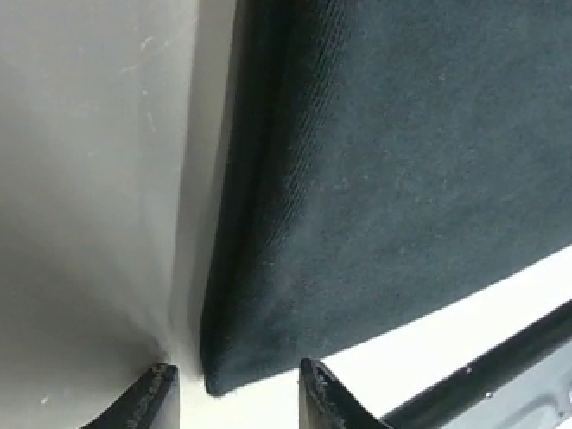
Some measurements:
Input: Which way is the black cloth @ <488, 61>, left or right of the gripper jaws?
Output: right
Input: How far must the jaws travel forward to reach the level of the black cloth @ <488, 61>, in inches? Digits only.
Output: 1.6
